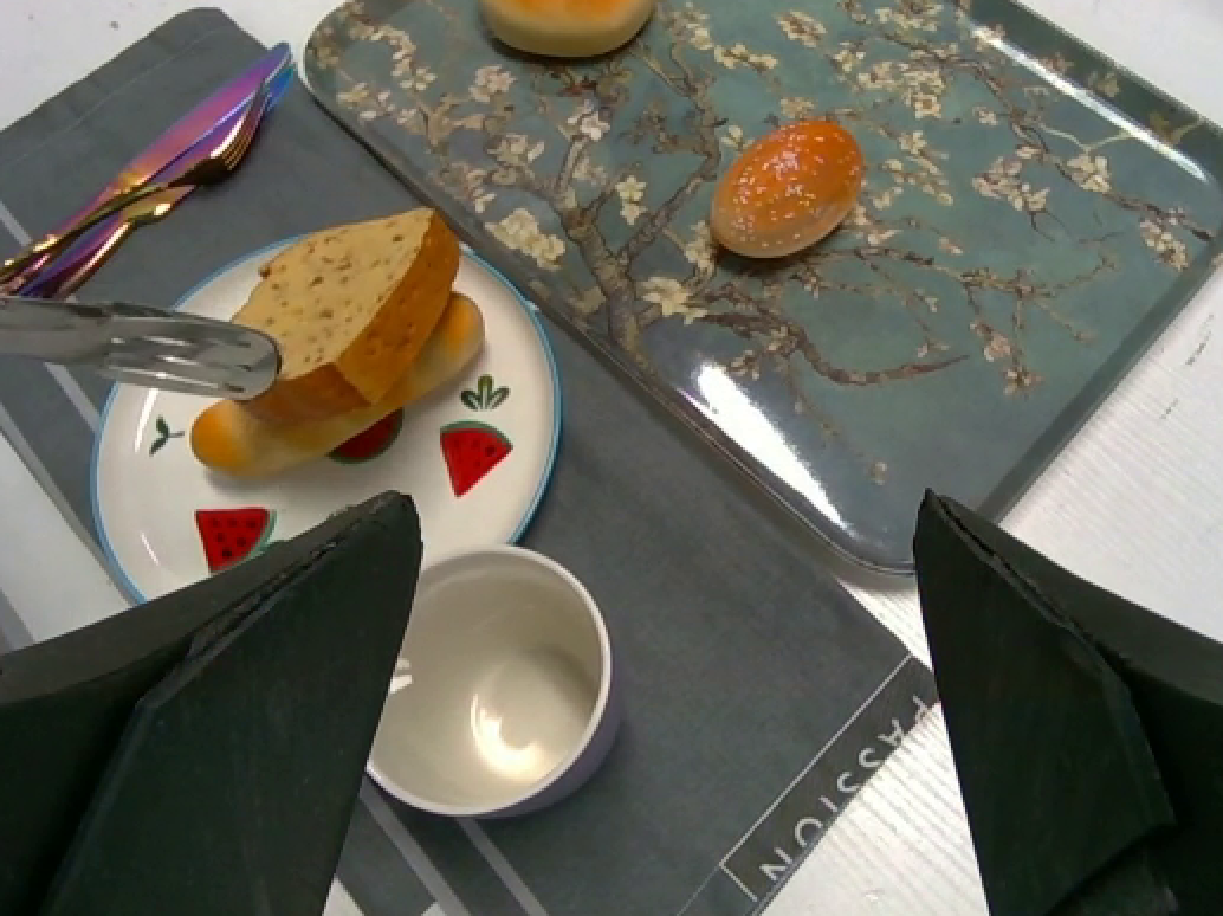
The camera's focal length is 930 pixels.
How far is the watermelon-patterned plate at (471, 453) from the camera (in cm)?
39.2
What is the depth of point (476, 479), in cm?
40.9
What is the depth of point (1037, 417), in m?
0.42
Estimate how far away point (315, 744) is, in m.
0.11
